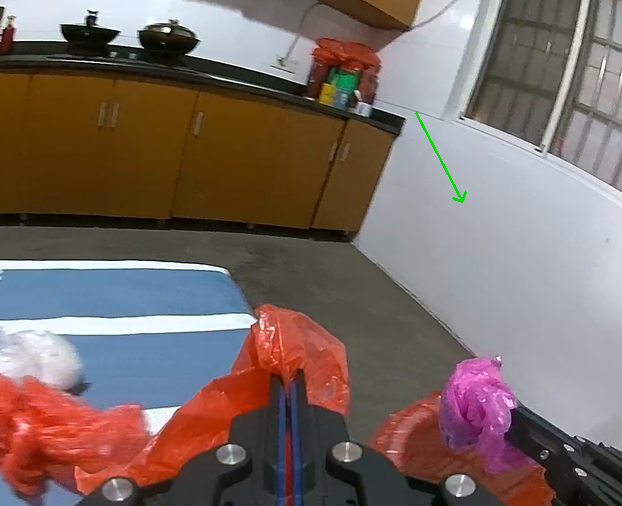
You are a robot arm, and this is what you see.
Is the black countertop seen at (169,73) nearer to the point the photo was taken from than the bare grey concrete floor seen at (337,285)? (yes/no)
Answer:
yes
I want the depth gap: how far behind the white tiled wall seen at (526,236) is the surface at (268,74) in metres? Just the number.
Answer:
0.68
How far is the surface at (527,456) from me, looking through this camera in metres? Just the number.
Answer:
0.15
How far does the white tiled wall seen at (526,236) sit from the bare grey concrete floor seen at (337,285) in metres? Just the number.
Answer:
0.93
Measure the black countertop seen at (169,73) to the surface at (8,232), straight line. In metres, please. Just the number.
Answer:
1.00
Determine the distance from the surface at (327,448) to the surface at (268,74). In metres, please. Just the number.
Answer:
2.33
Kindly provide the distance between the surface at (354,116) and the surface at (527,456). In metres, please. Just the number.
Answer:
1.93
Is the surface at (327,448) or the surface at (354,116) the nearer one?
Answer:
surface at (327,448)
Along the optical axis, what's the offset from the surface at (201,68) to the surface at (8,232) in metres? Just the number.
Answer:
-0.64
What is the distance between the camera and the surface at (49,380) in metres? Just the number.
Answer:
0.22
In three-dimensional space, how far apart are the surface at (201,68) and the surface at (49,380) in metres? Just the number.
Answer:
2.05
